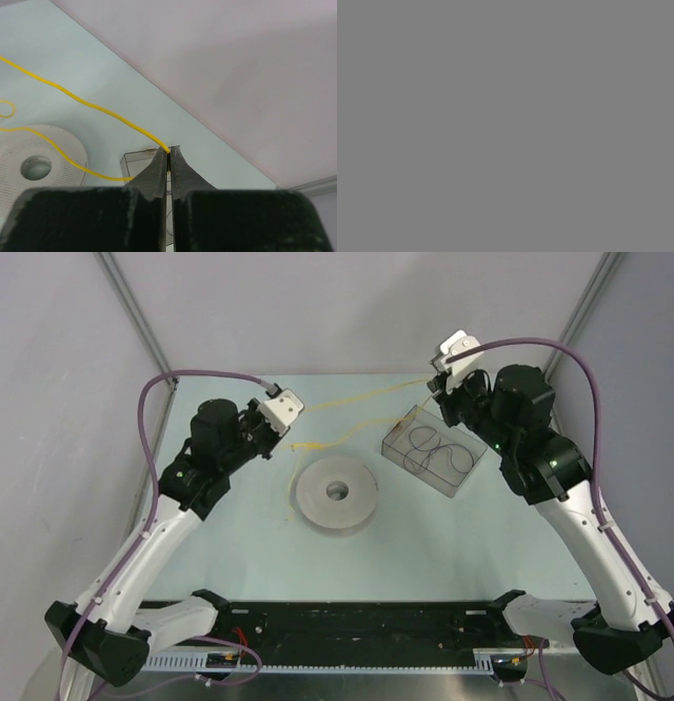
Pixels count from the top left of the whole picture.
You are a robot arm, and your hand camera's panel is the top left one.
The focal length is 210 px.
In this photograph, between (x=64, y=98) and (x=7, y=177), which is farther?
(x=64, y=98)

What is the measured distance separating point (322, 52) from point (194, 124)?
406mm

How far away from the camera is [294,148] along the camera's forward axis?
0.631 m

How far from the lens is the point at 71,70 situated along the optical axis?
63.5 centimetres

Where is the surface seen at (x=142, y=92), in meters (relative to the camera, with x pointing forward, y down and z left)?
(0.704, -0.119, 0.095)

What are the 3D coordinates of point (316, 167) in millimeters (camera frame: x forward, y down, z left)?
(635, 126, -455)

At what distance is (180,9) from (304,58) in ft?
1.070

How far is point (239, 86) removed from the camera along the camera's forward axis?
593 mm

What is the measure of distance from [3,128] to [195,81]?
527 millimetres

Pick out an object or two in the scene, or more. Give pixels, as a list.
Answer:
- cable (95, 107)

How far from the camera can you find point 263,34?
0.479m

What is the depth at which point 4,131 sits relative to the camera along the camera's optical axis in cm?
48.2

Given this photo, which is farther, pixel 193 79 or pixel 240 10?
pixel 193 79

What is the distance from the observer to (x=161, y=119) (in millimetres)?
682

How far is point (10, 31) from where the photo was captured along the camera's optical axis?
2.019ft

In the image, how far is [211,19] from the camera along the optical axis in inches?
20.21

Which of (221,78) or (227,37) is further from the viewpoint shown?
(221,78)

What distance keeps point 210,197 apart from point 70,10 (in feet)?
2.937
